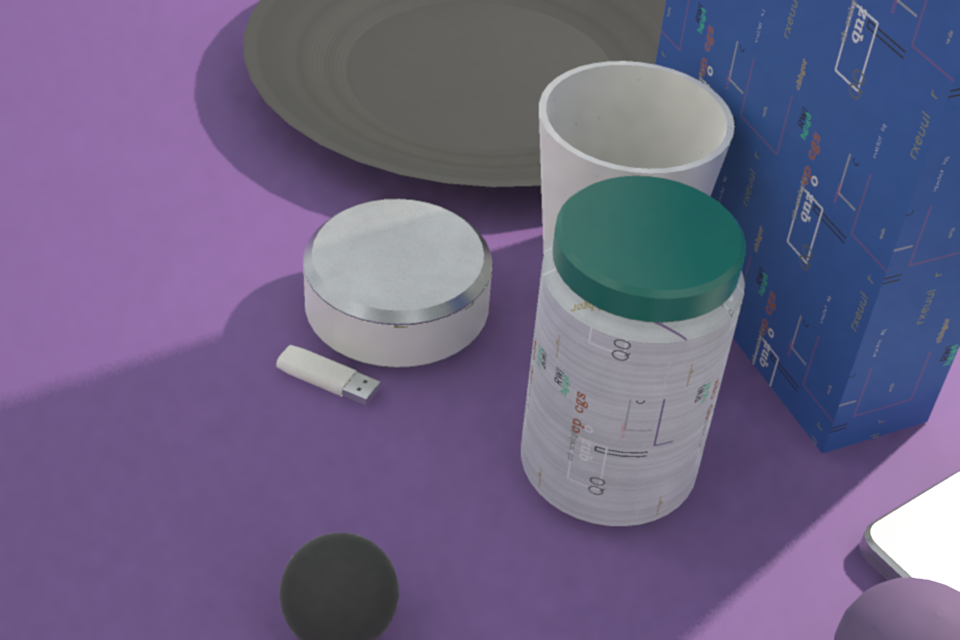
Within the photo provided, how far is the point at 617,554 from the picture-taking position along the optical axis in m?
0.522

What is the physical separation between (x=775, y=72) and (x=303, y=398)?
0.240 m

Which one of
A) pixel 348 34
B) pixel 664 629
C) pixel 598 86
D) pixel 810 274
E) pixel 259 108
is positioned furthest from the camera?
pixel 348 34

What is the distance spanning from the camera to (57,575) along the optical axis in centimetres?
50.0

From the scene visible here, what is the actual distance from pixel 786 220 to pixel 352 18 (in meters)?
0.344

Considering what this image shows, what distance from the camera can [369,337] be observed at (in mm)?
573

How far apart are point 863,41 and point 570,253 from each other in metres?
0.134

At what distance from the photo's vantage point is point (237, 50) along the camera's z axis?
2.533 feet

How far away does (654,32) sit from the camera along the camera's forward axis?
0.786 meters

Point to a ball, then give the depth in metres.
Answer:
[339,589], 0.455 metres

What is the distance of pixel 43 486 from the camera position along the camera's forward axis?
20.88 inches

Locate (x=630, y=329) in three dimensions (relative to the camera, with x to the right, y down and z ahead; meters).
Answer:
(0.052, 0.003, 0.456)

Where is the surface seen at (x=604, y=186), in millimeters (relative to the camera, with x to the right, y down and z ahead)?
(46, -49, 486)

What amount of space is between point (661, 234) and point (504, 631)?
15.8cm

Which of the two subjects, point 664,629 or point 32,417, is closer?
point 664,629

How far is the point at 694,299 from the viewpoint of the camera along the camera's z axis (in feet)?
1.473

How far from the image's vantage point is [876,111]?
0.480m

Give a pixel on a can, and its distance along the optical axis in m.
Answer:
(397, 283), 0.579 m

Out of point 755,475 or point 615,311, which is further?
point 755,475
